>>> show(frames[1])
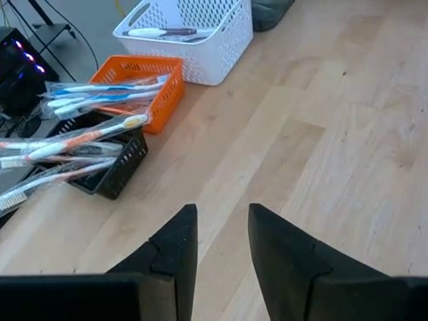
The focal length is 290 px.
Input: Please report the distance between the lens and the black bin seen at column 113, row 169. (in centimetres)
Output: 34.9 cm
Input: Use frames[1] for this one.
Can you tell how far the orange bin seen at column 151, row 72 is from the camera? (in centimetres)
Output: 46.3 cm
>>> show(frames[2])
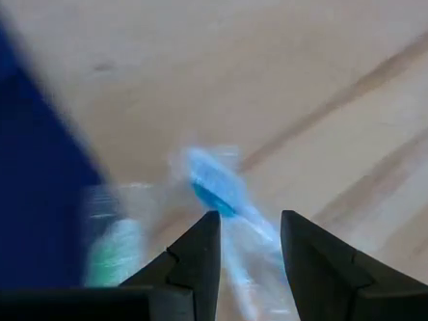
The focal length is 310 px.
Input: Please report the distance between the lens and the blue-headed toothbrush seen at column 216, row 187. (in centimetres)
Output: 13.6 cm
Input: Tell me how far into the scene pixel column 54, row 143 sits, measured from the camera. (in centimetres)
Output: 11.2 cm
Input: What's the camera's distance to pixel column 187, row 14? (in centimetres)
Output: 12.3 cm
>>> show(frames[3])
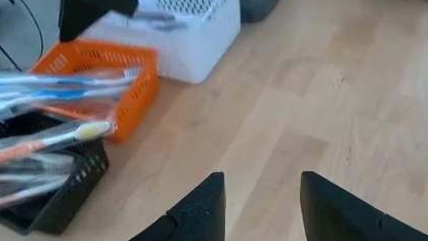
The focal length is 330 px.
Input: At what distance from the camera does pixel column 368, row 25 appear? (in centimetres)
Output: 43.5 cm
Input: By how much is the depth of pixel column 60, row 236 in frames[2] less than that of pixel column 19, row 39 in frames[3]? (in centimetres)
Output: 213.1 cm
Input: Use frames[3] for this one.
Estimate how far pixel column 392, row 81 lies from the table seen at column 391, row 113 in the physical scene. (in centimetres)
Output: 4.7 cm
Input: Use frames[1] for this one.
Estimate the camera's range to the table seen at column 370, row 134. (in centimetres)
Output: 33.2 cm
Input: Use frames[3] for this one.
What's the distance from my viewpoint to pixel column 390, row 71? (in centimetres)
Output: 37.7 cm
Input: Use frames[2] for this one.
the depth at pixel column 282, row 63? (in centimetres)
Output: 14.0 cm
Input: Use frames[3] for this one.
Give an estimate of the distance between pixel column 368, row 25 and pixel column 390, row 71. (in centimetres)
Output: 9.1 cm
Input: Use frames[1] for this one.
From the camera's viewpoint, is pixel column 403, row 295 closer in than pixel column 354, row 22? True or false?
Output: true
